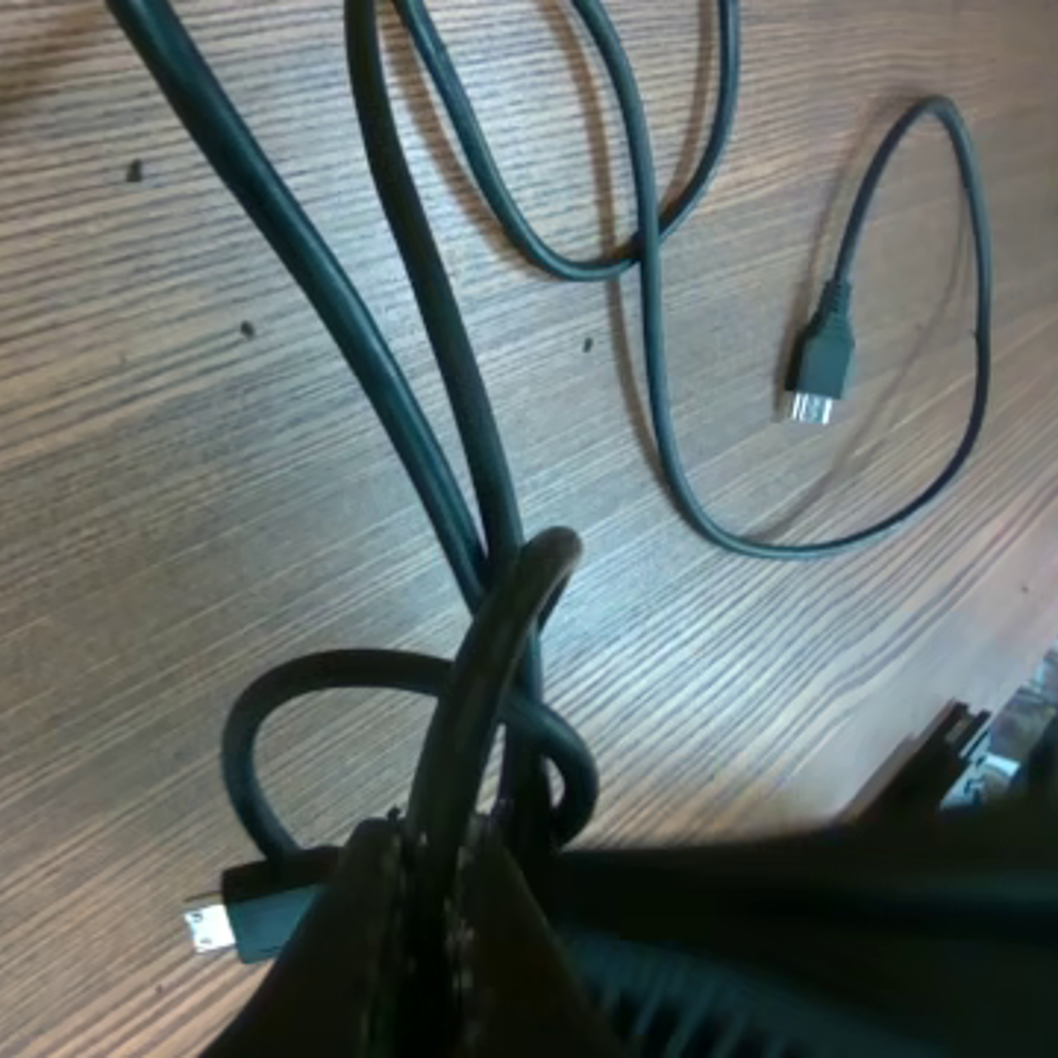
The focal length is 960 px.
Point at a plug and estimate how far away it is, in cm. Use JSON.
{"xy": [827, 342], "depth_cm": 34.6}
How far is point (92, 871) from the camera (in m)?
0.205
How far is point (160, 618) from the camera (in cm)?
20.1
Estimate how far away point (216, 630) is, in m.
0.211
